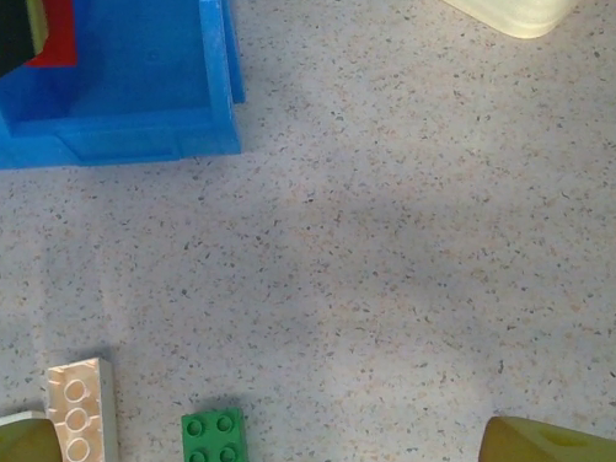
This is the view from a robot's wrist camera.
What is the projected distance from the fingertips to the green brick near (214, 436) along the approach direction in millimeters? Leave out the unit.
119

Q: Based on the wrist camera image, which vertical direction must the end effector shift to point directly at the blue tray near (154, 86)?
up

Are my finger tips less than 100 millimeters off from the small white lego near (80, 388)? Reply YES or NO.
NO

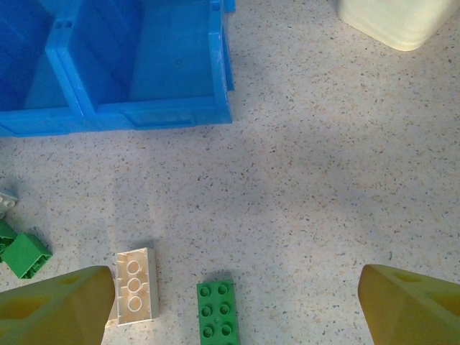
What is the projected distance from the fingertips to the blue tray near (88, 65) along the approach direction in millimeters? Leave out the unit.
234

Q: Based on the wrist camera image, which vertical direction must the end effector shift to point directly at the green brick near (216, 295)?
down

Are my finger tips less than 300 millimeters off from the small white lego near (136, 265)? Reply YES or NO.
YES

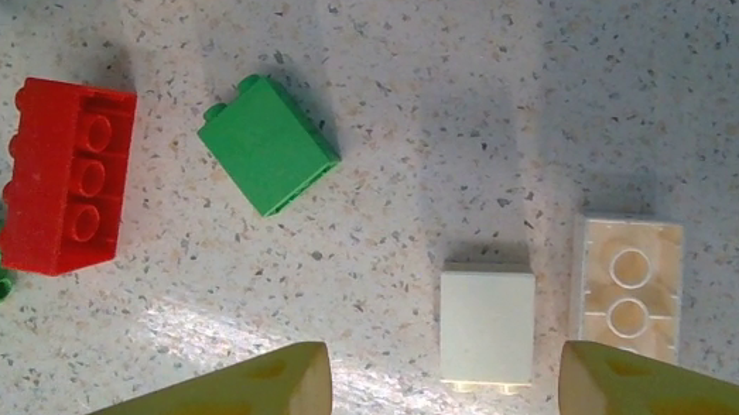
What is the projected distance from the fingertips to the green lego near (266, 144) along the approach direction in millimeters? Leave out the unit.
104

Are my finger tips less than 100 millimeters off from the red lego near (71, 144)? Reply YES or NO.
NO

